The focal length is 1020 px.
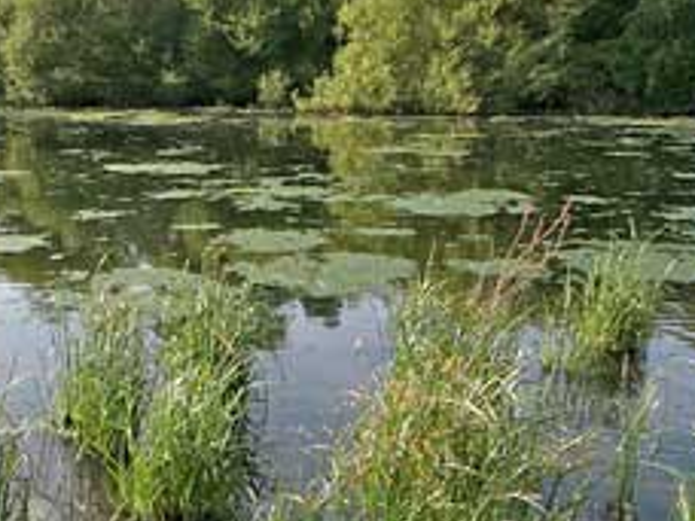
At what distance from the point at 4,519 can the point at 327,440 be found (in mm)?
3070

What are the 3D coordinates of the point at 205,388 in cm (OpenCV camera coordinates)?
(-76, 68, 537)

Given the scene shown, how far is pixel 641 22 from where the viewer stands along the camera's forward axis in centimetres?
3969

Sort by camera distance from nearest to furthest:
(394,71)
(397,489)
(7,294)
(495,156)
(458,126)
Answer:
(397,489) → (7,294) → (495,156) → (458,126) → (394,71)

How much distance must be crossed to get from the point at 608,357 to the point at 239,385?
11.0ft

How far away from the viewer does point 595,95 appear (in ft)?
134

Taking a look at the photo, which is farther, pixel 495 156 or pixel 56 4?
pixel 56 4

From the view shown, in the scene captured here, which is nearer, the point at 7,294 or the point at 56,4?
the point at 7,294

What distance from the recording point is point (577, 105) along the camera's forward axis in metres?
40.7

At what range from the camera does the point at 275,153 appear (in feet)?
85.0

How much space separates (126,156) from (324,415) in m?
18.9

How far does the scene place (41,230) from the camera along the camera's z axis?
47.7ft

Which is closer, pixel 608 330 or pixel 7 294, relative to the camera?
pixel 608 330

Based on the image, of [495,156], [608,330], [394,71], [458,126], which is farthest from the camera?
[394,71]

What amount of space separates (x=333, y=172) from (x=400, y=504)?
18353 millimetres

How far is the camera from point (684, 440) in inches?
274

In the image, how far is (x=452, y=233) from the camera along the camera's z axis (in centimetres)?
1464

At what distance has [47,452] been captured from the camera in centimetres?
607

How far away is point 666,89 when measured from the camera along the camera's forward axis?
39.9 m

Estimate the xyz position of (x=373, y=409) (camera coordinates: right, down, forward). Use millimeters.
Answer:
(95, 610, 4194)

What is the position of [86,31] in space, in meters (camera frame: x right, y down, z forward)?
(-12.21, -10.66, 47.49)

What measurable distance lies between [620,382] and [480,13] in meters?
33.8

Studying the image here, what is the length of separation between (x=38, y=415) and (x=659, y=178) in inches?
636
